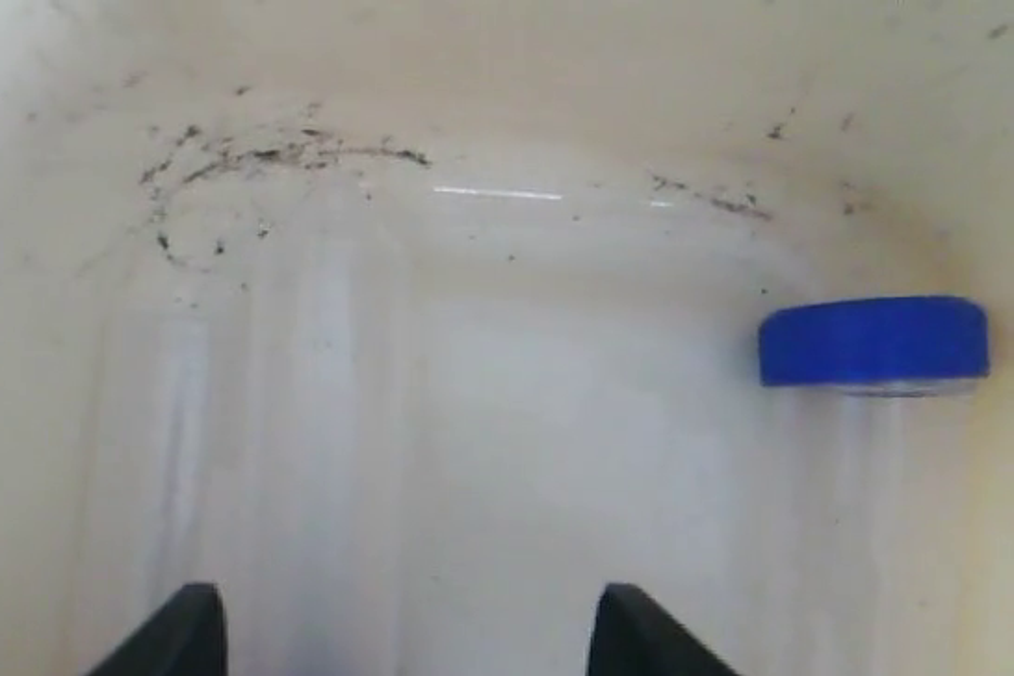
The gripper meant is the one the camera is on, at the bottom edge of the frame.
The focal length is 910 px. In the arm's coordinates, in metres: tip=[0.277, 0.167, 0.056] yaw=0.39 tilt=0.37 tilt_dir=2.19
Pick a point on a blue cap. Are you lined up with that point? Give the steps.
Blue cap: at (868, 342)
Spot straight below the gripper: (434, 573)
Offset right in the image ~ 0.074 m
Offset up in the image ~ 0.045 m
Image right, in the arm's axes = (cos(yaw), sin(yaw)) = (cos(0.39), sin(0.39)) = (0.925, 0.380)
Image up, in the arm's axes = (-sin(yaw), cos(yaw)) = (-0.380, 0.925)
Move = offset right * image right + offset up * image up = 0.074 * (0.925, 0.380) + 0.045 * (-0.380, 0.925) = (0.051, 0.070) m
New position = tip + move = (0.277, 0.167) + (0.051, 0.070) = (0.328, 0.237) m
Distance to move = sqrt(0.051**2 + 0.070**2) = 0.087 m
Lined up (within 0.02 m)? 0.087 >= 0.02, so no
